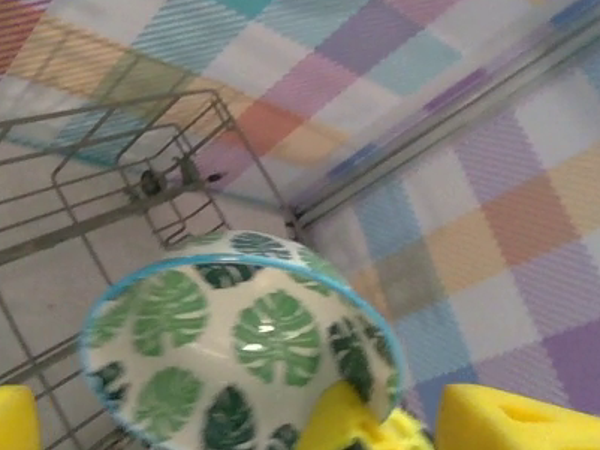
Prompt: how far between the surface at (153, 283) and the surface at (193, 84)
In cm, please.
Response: About 42.7 centimeters apart.

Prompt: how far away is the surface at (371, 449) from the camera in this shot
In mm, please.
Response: Roughly 220 millimeters.

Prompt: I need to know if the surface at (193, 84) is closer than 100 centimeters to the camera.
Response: yep

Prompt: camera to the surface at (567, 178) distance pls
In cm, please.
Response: Approximately 71.0 centimeters.

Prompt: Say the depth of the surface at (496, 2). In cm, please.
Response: The camera is 63.7 centimeters from the surface at (496, 2).

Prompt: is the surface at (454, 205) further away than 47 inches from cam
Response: nope

